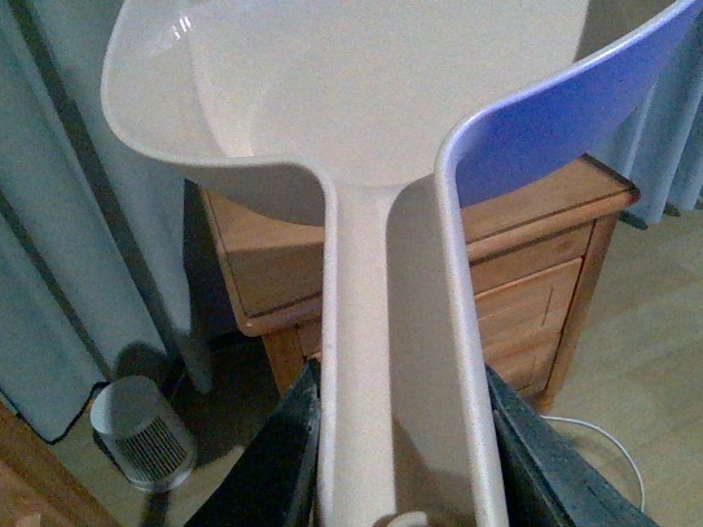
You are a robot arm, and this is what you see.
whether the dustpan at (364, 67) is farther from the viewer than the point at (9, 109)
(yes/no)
No.
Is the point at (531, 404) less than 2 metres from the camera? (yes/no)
Yes.
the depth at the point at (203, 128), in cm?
22.9 centimetres.
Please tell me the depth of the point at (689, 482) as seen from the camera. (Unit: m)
0.807 metres.
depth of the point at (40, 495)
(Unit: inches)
19.8 inches.
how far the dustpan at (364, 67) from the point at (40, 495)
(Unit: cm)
52.2 centimetres.
